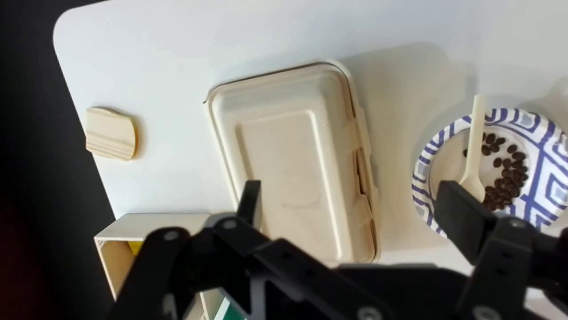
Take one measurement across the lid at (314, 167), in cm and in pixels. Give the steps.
Actual span ≈ 14.8 cm
Edges: (234, 191), (369, 151)
Span in pixels = √((369 - 234)² + (191 - 151)²) = 141 px
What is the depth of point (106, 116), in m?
0.42
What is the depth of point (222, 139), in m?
0.33
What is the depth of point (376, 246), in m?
0.36
